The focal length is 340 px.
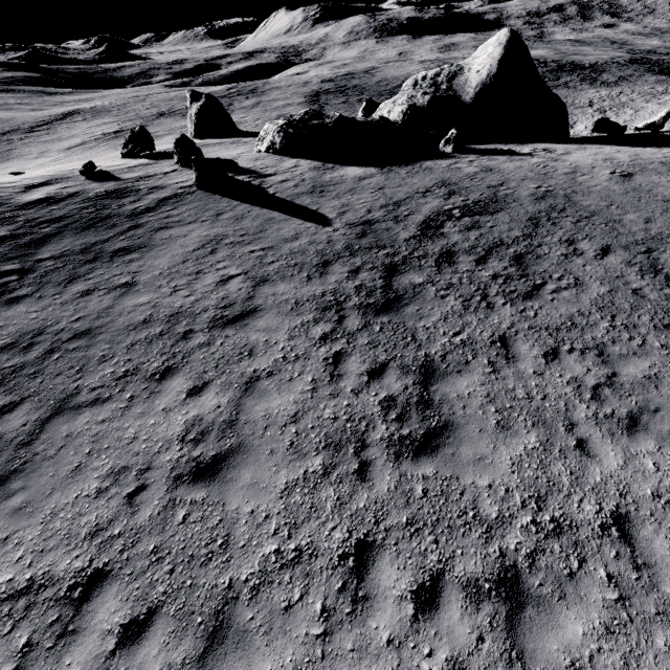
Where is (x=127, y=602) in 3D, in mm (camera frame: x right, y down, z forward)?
(-3043, 3917, 4906)

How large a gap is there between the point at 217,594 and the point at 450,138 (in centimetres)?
2343

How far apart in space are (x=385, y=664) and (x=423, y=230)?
1170 cm

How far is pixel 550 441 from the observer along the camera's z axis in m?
6.34

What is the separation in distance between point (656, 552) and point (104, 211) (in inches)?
763

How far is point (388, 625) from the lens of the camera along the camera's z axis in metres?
4.56

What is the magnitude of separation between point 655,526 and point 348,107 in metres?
59.0

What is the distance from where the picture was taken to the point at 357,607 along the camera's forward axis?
4719 mm

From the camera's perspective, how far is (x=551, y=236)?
11.7m

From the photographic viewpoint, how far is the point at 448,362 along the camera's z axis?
7855 mm

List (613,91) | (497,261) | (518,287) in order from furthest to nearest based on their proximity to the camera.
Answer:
(613,91), (497,261), (518,287)

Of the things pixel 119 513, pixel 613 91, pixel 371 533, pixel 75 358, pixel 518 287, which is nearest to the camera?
pixel 371 533

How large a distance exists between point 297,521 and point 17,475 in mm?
5509

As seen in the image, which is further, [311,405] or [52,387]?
[52,387]

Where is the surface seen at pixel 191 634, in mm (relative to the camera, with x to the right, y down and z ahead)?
(-1982, 4130, 4613)

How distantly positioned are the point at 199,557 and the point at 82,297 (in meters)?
8.73

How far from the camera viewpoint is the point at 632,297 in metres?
9.14

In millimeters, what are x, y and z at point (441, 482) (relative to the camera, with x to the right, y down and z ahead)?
(1873, 2593, 5906)

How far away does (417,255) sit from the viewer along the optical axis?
11.2m

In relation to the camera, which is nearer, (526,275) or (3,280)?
(526,275)

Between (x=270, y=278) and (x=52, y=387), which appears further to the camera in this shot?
(x=270, y=278)

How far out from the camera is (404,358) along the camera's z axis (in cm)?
801

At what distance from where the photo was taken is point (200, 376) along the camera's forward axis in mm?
7902
